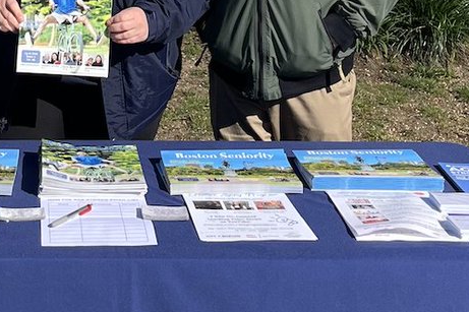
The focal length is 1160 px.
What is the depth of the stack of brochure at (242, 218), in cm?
283.8
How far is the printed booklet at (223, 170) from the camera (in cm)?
315.2
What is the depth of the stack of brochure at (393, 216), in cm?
284.2
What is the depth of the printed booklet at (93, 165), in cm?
311.1
